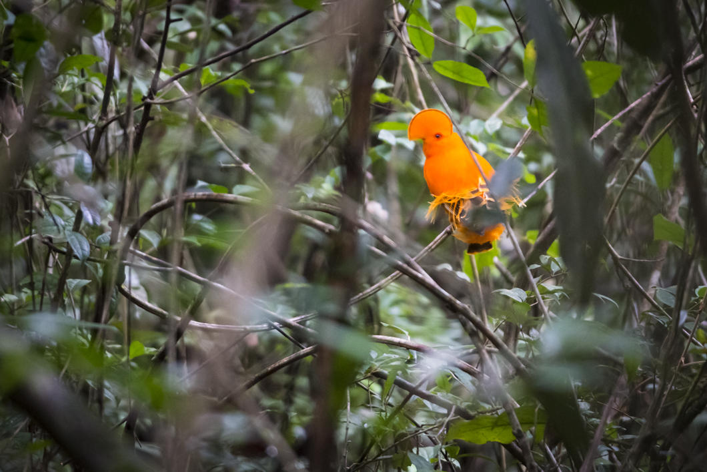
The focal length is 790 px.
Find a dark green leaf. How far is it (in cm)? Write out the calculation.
Pixel: (461, 72)
Endpoints: (433, 63), (487, 82)
Size in the image = sqrt((487 - 433)^2 + (82 - 63)^2) = 57 px
Actual size: about 9.7 cm
Distance from the camera = focal length * actual size / size in the image = 790 * 9.7 / 57 = 134.4 cm
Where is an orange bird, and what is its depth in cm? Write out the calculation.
Pixel: (458, 181)
Endpoints: (423, 109), (491, 248)
Size in the image = sqrt((491 - 423)^2 + (248 - 109)^2) = 155 px
Actual size: about 28.0 cm
Distance from the camera = focal length * actual size / size in the image = 790 * 28.0 / 155 = 142.7 cm
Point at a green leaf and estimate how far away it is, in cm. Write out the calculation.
Pixel: (497, 426)
Endpoints: (447, 435), (546, 419)
Size in the image = sqrt((546 - 447)^2 + (435 - 419)^2) = 100 px
Actual size: about 14.9 cm
Distance from the camera = focal length * actual size / size in the image = 790 * 14.9 / 100 = 117.7 cm
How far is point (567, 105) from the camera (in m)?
0.783
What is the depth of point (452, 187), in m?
1.424
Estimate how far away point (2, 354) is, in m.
0.742
